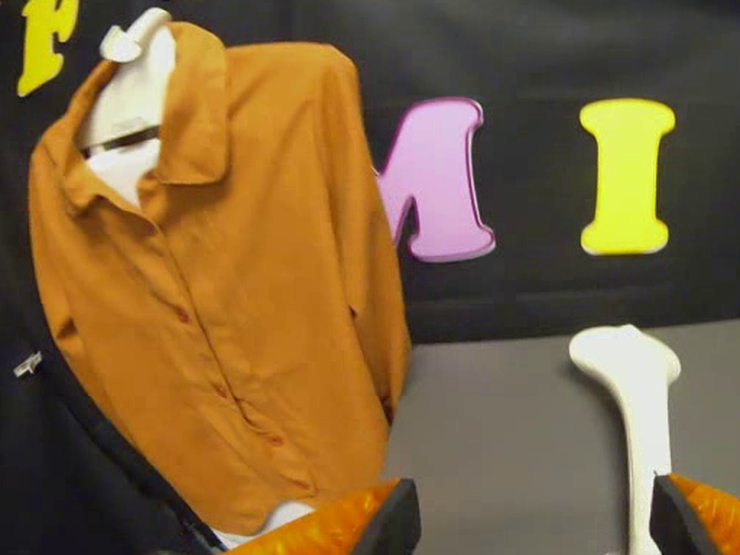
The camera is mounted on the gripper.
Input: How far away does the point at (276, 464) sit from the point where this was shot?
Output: 49.3 centimeters
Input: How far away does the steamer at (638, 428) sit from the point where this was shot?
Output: 31.0 centimeters
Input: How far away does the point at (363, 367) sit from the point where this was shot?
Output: 42.7 centimeters
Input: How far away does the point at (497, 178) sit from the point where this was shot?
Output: 76.6 centimeters
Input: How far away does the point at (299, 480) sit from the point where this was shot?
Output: 49.3 centimeters
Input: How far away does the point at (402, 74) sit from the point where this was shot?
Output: 70.7 centimeters
